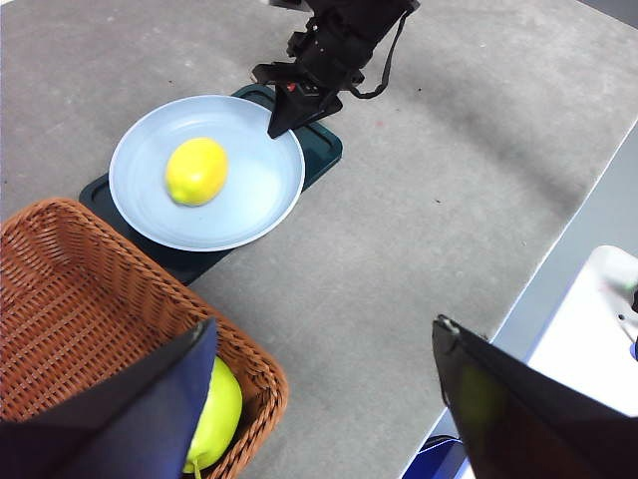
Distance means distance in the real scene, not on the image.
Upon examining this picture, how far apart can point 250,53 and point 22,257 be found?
0.394 meters

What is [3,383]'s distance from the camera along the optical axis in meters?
0.374

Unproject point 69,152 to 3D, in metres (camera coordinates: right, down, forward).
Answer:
(-0.294, -0.101, 0.520)

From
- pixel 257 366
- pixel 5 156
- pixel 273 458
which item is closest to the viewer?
pixel 273 458

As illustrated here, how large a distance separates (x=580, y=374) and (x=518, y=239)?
151 millimetres

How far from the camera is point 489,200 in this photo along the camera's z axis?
0.530 meters

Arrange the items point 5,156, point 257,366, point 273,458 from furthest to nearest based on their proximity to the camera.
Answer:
point 5,156 → point 257,366 → point 273,458

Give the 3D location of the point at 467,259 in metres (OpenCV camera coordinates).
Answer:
(0.150, 0.021, 0.484)

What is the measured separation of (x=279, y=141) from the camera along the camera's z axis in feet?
1.740

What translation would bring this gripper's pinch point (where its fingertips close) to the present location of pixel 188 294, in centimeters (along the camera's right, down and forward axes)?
(-11.4, 1.5, 25.0)

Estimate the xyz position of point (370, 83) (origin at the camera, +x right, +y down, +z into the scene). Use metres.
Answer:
(0.060, -0.214, 0.618)

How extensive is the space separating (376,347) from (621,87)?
548 millimetres

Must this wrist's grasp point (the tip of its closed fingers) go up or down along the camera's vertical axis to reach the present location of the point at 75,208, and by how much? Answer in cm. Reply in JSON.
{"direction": "up", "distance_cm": 5.8}

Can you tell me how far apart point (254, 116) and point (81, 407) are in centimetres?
51.1

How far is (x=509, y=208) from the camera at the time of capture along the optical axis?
0.526 m

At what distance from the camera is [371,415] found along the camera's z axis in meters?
0.080

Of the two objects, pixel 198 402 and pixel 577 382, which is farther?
pixel 577 382

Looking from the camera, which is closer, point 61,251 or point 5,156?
point 61,251

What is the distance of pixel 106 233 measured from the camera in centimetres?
39.7

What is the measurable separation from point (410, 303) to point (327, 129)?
240mm

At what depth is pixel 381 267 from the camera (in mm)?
472

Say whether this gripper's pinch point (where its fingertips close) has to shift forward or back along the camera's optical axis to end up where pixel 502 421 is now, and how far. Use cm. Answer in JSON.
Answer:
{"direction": "back", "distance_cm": 4.7}

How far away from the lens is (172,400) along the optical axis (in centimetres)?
8.4

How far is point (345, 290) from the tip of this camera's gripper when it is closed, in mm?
333

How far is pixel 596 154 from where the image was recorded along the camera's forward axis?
22.88 inches

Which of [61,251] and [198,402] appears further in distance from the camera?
[61,251]

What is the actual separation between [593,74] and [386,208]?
414mm
